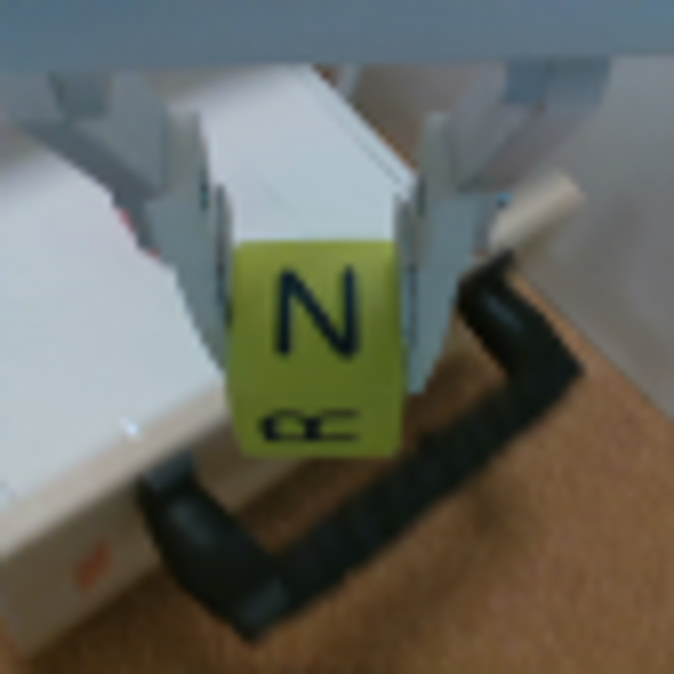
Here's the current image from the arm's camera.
how far away is the spot at (x=469, y=533) from the spot at (x=76, y=365)
I need it in inches. Number only.
Answer: 9.8
depth of the spot at (x=76, y=365)
I need it in inches. Number only.
Answer: 15.9
Pick the farther one: the spot at (x=541, y=220) or the spot at (x=332, y=188).
Answer: spot at (x=332, y=188)
Tell me how far into the scene the spot at (x=597, y=140) sits, measured from the camera. I need it in inches. Number only.
Answer: 20.1
Quick one: depth of the spot at (x=469, y=533) (inches)? Number only.
Answer: 19.8
